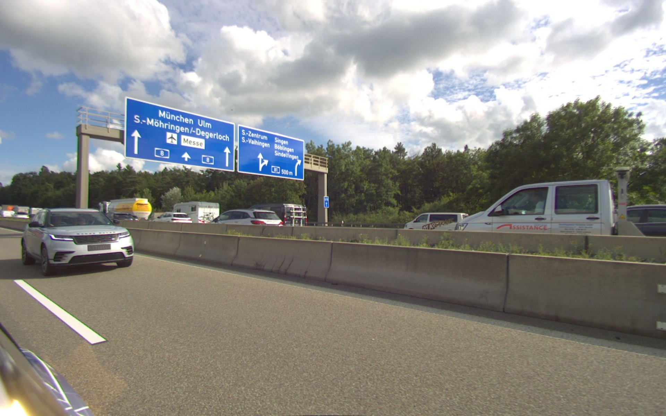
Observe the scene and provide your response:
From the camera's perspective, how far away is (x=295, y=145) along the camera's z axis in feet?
122

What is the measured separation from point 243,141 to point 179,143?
6.13m

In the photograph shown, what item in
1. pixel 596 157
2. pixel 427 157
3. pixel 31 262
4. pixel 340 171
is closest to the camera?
pixel 31 262

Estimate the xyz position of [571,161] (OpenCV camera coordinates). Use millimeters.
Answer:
(20512, -3737, 29181)

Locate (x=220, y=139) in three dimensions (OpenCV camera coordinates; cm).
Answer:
(-941, -577, 3036)

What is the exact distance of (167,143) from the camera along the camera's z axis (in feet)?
88.0

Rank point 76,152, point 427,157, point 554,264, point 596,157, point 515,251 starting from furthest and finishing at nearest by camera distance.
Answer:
point 427,157 → point 596,157 → point 76,152 → point 515,251 → point 554,264

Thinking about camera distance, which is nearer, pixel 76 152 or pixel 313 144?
pixel 76 152

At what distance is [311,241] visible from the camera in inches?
312

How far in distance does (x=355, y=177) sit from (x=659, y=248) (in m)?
47.1

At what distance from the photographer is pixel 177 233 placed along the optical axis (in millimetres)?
12243

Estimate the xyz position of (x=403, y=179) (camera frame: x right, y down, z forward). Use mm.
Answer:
(14606, -5090, 67072)

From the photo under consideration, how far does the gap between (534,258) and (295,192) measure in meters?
54.2

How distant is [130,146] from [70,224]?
1606 centimetres

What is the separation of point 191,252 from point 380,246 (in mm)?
7151

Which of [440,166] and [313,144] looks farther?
[440,166]

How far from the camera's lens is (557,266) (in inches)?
187

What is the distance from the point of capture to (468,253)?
18.3 feet

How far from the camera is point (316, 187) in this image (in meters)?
50.8

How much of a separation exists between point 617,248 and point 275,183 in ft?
160

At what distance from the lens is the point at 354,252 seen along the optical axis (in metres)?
7.03

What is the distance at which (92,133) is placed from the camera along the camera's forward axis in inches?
916

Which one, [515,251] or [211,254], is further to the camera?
[211,254]
